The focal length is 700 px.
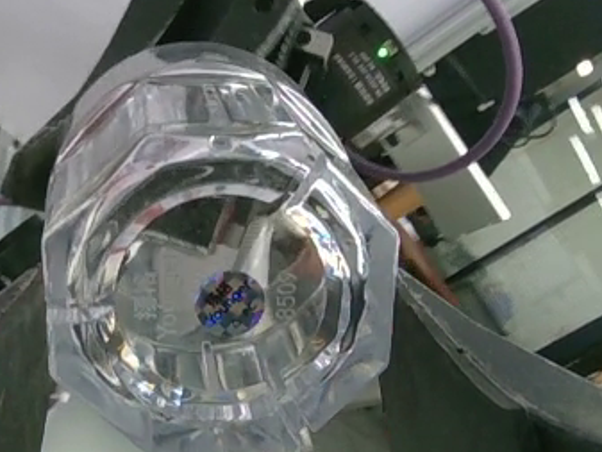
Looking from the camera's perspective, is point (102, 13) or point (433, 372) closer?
point (433, 372)

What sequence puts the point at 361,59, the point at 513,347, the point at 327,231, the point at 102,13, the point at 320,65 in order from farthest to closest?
the point at 102,13, the point at 361,59, the point at 320,65, the point at 327,231, the point at 513,347

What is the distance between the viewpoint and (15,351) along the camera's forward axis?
0.112 metres

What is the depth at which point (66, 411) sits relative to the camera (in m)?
0.599

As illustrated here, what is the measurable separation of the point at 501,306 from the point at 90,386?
463.8cm

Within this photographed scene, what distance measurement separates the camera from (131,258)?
0.391 ft

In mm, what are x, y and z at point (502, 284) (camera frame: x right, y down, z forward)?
(1259, 366, 4593)

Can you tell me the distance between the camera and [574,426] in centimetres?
7.1

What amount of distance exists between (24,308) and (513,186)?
15.809 feet

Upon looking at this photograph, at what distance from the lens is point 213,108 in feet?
0.433

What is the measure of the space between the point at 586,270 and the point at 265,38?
176.32 inches

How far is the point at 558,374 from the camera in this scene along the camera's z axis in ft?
0.305

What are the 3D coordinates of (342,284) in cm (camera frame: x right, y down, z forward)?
(0.7, 1.0, 12.6)

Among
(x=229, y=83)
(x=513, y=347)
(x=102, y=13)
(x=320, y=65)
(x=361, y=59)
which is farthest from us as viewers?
(x=102, y=13)

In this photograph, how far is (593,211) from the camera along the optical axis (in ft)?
14.587

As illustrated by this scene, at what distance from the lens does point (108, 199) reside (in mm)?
113

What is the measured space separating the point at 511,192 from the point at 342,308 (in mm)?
4787

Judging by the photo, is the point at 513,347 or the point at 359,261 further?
the point at 359,261

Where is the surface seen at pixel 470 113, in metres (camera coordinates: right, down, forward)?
(0.243, -0.164, 1.040)

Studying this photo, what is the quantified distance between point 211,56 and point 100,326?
71mm

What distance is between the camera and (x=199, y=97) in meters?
0.136

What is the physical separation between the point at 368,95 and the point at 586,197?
14.739ft

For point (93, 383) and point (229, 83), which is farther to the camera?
point (229, 83)
